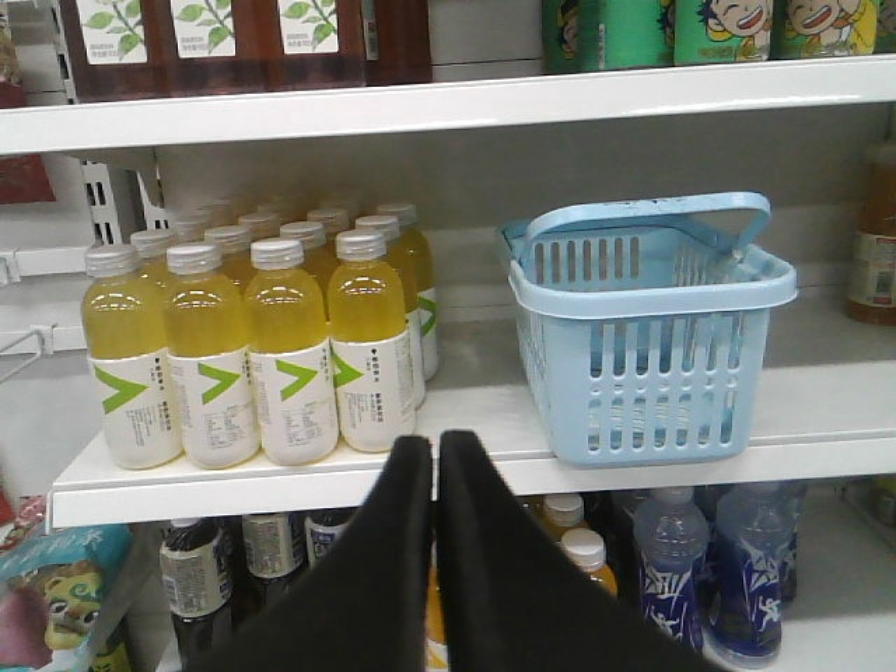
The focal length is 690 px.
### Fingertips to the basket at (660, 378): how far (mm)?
421 mm.

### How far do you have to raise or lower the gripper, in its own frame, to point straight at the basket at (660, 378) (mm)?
Down: 162 mm.

